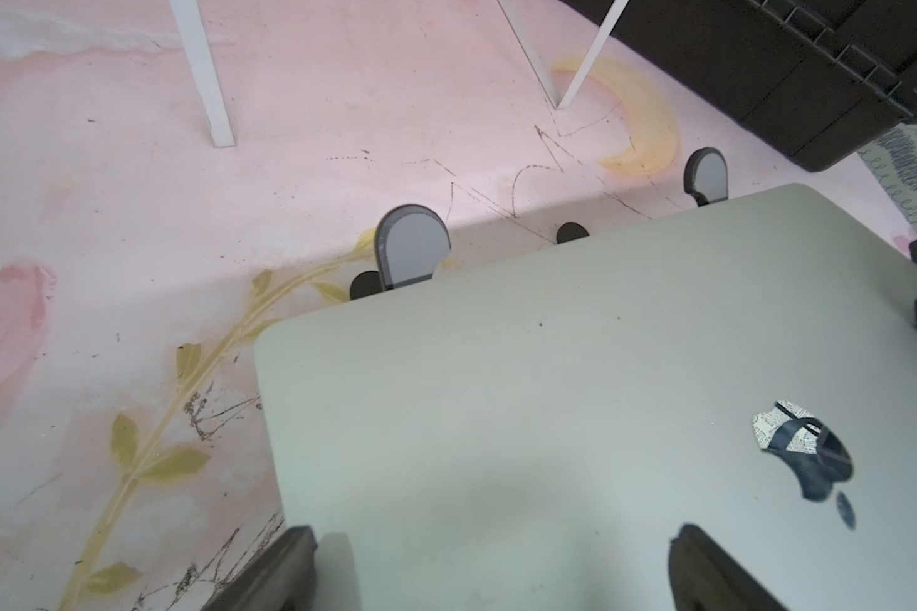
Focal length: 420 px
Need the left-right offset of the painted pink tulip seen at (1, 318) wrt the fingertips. 25.5 cm to the left
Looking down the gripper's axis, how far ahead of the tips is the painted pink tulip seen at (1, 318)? Around 13.1 cm
